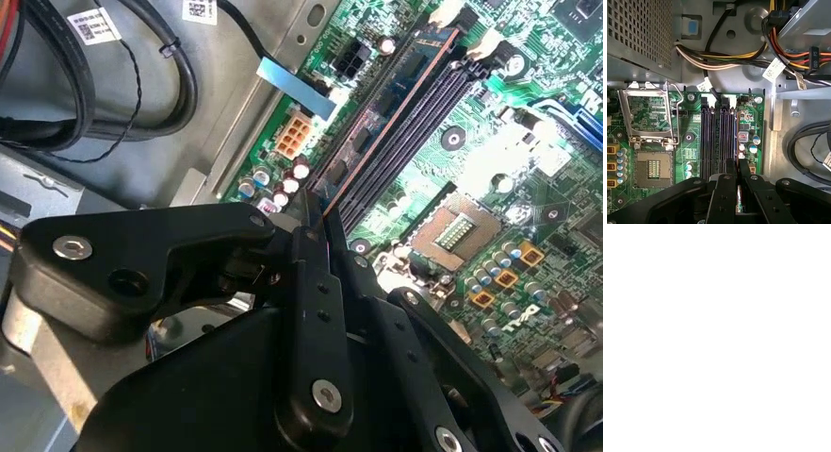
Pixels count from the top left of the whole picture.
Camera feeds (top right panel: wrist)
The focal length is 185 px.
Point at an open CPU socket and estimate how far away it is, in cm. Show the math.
Position in the image: (654, 168)
Edge pixels: (634, 169), (672, 169)
Size in pixels = 672 − 634 = 38 px
Actual size ≈ 4.1 cm
Distance = focal length × actual size / size in pixels = 185 × 4.1 / 38 = 20.0 cm
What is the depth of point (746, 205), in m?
0.112
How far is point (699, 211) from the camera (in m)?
0.107
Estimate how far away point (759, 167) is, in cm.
20.6
